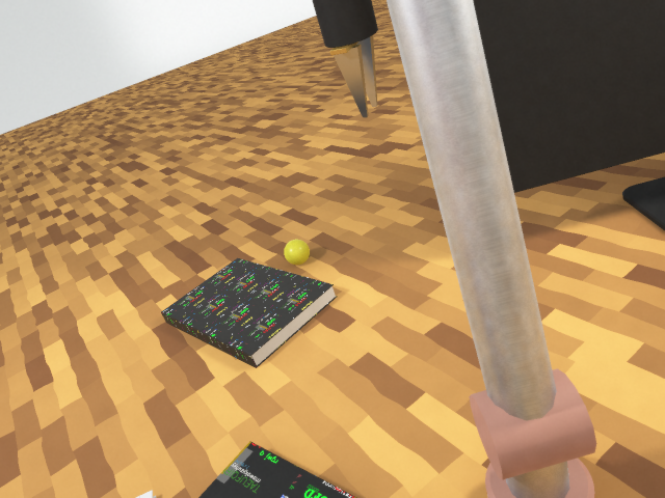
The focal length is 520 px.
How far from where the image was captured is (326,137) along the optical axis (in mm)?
1466

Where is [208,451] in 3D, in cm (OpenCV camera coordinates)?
(-13.6, 22.2, 57.0)

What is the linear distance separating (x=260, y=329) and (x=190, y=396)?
0.401ft

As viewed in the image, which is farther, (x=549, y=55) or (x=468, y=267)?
(x=549, y=55)

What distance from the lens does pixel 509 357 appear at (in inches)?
13.10

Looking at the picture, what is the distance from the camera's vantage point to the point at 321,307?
2.438 feet

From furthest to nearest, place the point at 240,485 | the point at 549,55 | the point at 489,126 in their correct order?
1. the point at 549,55
2. the point at 240,485
3. the point at 489,126

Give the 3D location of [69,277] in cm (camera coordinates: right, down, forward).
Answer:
(-56.3, 6.1, 111.5)

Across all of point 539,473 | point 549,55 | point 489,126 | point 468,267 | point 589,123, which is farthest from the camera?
point 589,123

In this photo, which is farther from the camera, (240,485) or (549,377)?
(240,485)

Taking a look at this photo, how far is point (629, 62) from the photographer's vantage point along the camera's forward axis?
0.606 m

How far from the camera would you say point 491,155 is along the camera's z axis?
0.299m

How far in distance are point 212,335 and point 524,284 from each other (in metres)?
0.504

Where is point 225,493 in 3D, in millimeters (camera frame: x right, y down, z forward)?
(-100, 230, 490)

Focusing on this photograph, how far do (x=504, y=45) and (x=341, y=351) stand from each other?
409mm

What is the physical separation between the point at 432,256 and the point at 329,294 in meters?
0.165

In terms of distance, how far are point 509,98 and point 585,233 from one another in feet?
0.765

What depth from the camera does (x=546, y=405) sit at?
34.4 centimetres

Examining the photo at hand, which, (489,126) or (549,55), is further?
(549,55)

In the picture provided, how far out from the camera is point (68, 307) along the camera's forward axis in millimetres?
987

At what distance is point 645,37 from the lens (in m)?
0.593

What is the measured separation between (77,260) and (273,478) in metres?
0.893

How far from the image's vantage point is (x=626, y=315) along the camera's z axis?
56.8 centimetres
